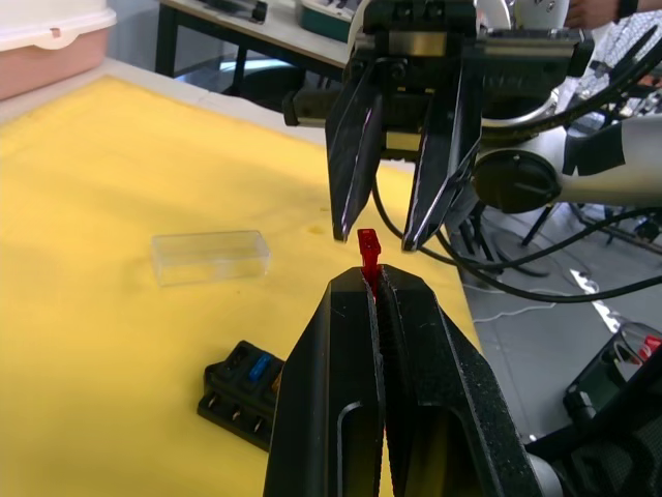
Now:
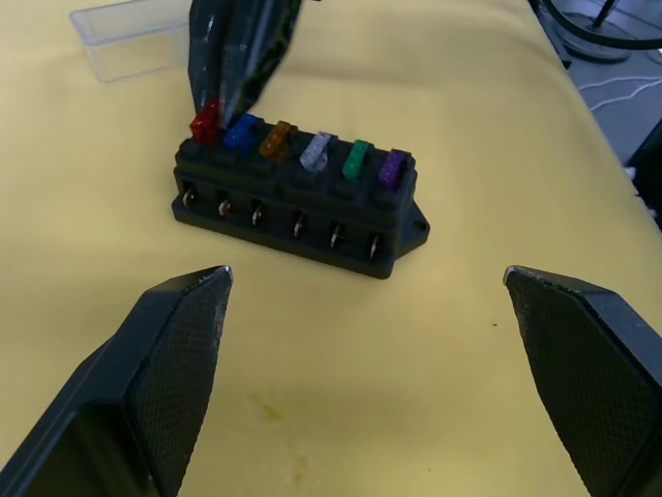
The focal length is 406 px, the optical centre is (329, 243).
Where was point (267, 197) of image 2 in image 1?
[269, 417]
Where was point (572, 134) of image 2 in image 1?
hidden
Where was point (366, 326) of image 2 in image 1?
out of view
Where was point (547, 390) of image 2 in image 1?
on the gripper
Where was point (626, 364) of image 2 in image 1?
on the gripper
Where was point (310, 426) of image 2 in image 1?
out of view
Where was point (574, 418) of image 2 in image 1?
on the gripper
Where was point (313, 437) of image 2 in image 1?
out of view
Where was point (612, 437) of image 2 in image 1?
on the gripper
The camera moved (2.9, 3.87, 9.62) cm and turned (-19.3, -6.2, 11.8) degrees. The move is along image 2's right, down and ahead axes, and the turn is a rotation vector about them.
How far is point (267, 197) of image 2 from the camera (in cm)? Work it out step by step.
Same point in image 1: (269, 417)
Lens distortion: small
With the camera's turn undone = (269, 417) rotated by (19.3, 6.2, -11.8) degrees = (337, 274)
Parallax in y = 274 - 197 = 77 px
Pixels from centre = 274 - 243 = 31 px
Depth = (focal length × move down - pixels from centre × move ahead) / parallax = (406 × 3.87 - 31 × 9.62) / 77 = (1571.22 - 298.22) / 77 = 1273 / 77 = 16.5 cm
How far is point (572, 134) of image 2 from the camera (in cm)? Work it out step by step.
Same point in image 1: hidden, so can't triangulate
Estimated depth ≈ 23.3 cm
